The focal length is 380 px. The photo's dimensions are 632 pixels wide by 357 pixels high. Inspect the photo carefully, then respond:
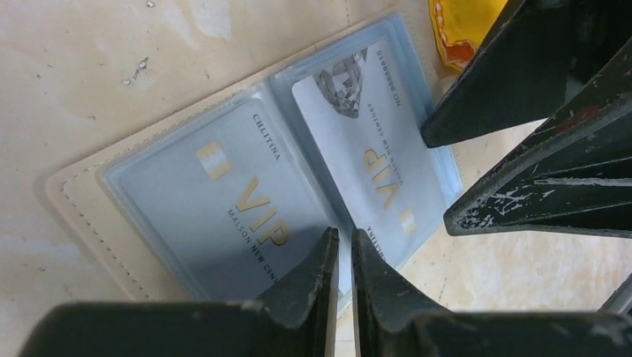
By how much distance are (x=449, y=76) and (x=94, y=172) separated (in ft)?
0.548

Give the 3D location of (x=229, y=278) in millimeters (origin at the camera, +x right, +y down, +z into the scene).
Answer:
(-28, 33, 127)

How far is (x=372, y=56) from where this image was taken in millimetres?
159

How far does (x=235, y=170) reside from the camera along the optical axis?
13.0cm

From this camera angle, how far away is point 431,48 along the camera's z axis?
0.628 ft

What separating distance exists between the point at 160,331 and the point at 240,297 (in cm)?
5.0

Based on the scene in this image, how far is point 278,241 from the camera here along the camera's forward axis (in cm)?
13.7

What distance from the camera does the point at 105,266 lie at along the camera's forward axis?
0.116 metres

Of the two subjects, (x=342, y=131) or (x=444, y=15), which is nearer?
(x=342, y=131)

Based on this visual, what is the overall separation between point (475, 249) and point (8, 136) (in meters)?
0.209

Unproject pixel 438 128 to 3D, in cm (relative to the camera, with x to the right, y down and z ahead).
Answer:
(5.6, -2.3, 17.1)

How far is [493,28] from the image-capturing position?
147 mm

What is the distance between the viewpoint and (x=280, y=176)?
0.139 meters

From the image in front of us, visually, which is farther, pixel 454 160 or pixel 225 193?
pixel 454 160

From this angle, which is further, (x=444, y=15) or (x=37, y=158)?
(x=444, y=15)

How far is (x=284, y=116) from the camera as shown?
14.1 cm

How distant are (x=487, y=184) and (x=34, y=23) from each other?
0.456ft
